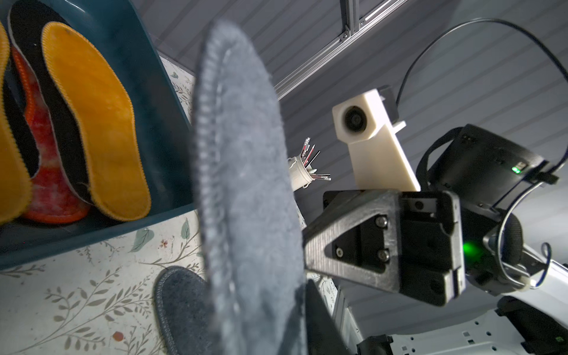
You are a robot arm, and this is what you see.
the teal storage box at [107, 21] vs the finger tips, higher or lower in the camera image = higher
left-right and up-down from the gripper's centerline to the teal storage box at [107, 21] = 263 mm to the left / 149 mm up
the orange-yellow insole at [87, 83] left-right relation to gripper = left
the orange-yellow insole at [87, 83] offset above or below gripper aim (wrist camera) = 76 mm up
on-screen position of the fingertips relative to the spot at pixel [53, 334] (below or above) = above
